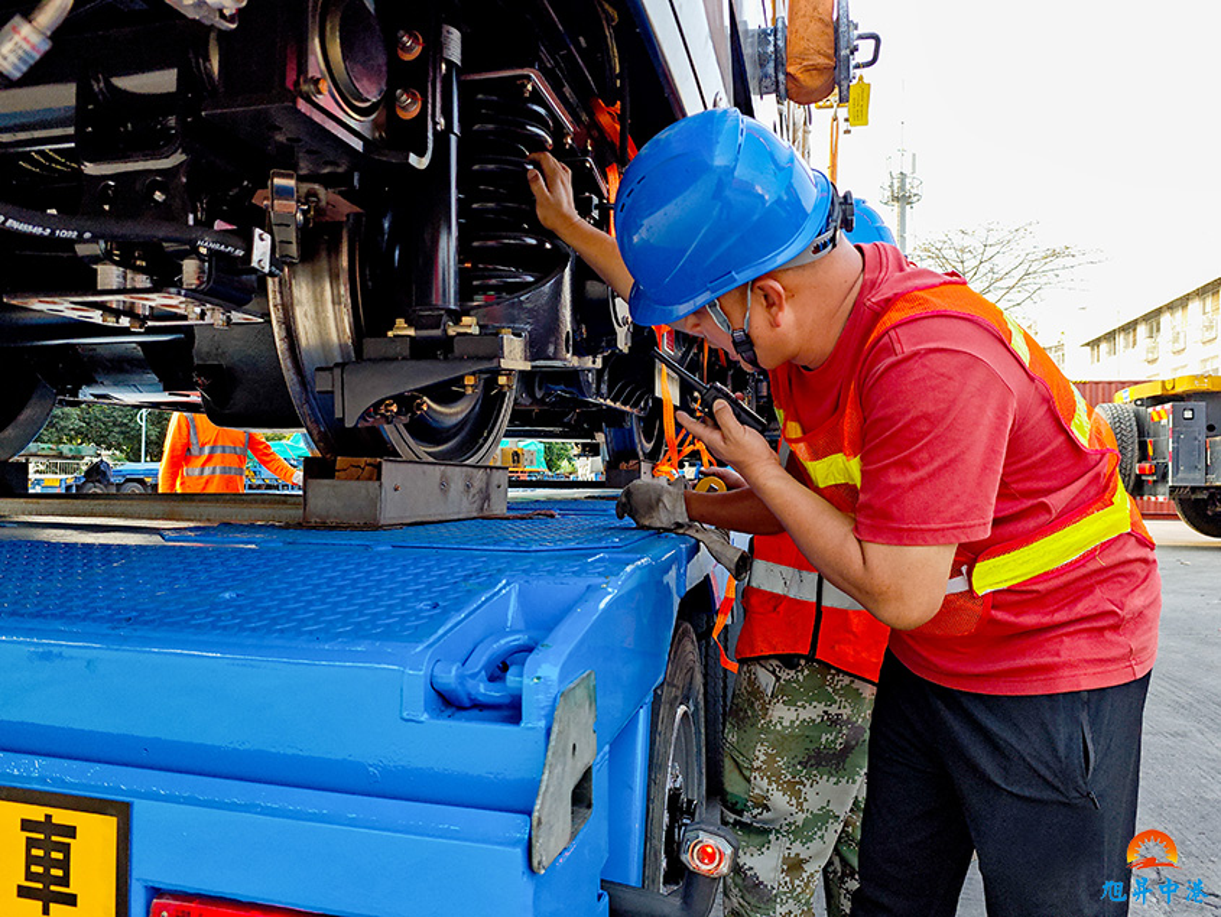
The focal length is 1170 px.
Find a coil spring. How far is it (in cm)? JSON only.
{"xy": [499, 198], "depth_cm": 206.9}
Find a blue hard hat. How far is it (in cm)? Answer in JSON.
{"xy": [714, 213], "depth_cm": 141.0}
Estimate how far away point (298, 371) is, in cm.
198.8
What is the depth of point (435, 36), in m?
1.718
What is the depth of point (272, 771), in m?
1.084
